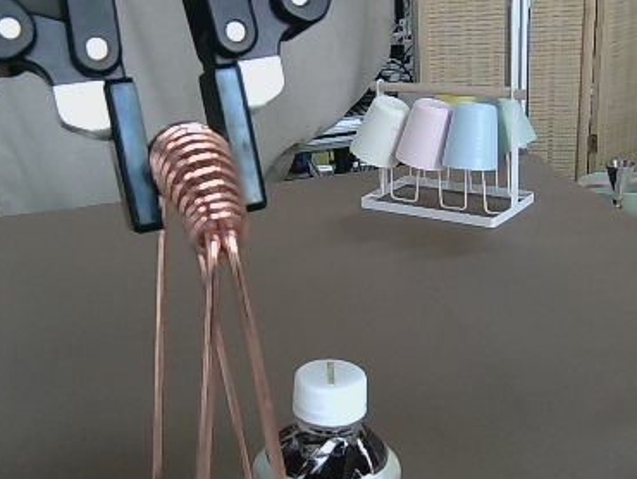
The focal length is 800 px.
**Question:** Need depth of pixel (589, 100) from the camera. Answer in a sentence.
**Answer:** The estimated depth of pixel (589, 100) from the camera is 72.7 in.

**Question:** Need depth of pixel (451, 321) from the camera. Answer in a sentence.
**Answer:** The estimated depth of pixel (451, 321) from the camera is 32.6 in.

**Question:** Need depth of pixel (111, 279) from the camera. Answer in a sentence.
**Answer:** The estimated depth of pixel (111, 279) from the camera is 40.1 in.

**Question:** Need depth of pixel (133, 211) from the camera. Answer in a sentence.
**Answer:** The estimated depth of pixel (133, 211) from the camera is 8.1 in.

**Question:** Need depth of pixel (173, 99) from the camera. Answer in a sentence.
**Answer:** The estimated depth of pixel (173, 99) from the camera is 73.4 in.

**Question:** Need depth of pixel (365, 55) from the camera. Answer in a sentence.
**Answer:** The estimated depth of pixel (365, 55) from the camera is 76.5 in.

